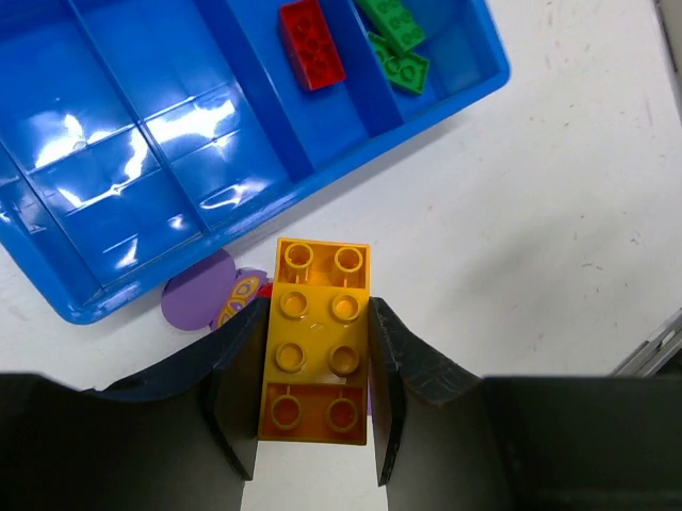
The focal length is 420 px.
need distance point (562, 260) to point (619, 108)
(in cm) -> 19.9 centimeters
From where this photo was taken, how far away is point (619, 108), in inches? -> 19.2 inches
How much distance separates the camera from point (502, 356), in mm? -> 442 millimeters
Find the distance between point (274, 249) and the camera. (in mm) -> 344 millimeters
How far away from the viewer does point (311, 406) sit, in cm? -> 12.3 centimeters
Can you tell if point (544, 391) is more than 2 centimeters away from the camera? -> Yes
